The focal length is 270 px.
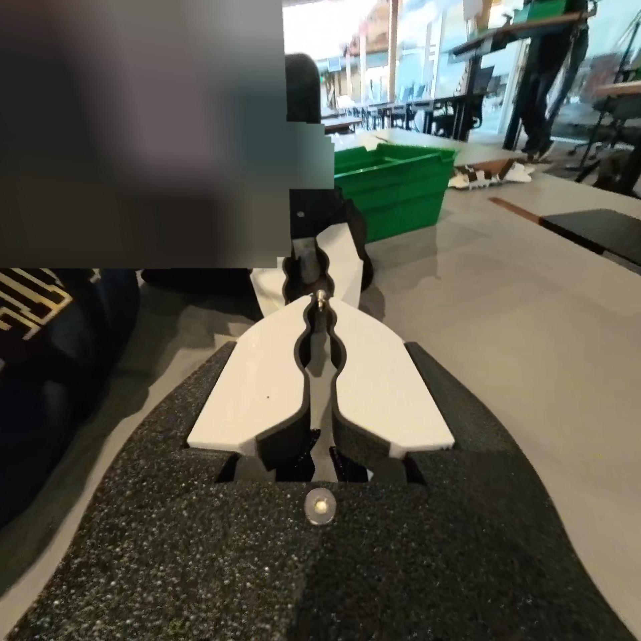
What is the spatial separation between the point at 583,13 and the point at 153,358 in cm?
366.7

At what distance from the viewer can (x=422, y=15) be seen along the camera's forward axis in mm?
4795

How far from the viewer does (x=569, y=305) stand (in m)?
0.249

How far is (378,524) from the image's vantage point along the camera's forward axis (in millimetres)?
46

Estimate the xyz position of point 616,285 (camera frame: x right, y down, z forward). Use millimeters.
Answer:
(288, -34, 262)

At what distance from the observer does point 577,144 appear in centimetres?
343.0

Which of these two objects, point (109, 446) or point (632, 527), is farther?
point (109, 446)

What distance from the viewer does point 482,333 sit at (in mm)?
234

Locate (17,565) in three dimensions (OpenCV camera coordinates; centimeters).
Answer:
(-16.1, 13.0, 14.2)

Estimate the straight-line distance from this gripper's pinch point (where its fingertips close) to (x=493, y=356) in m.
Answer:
0.158

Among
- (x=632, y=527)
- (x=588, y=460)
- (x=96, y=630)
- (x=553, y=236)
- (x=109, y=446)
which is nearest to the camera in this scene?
(x=96, y=630)

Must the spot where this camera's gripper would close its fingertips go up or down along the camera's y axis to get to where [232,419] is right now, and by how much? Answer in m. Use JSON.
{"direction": "down", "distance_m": 0.035}

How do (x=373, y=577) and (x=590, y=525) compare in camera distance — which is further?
(x=590, y=525)

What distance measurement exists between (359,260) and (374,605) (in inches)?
6.69

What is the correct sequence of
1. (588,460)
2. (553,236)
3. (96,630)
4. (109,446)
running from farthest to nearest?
(553,236) → (109,446) → (588,460) → (96,630)

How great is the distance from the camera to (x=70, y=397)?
0.632 feet

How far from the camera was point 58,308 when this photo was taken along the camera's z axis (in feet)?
0.631

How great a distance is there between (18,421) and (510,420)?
11.72 inches

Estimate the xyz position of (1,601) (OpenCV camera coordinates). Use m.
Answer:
(-0.156, 0.137, 0.131)

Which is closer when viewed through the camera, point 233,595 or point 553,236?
point 233,595

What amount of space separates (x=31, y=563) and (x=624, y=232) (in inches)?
24.58

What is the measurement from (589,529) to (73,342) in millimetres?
327

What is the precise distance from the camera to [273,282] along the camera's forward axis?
0.179 meters

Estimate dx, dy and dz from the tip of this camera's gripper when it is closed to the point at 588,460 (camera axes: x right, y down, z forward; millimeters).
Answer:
(148, 87, 6)

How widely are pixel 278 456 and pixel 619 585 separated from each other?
6.29 inches

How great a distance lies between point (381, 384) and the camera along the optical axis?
78 millimetres

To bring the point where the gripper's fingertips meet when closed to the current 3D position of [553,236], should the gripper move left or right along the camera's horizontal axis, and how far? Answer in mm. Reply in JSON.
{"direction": "right", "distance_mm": 308}
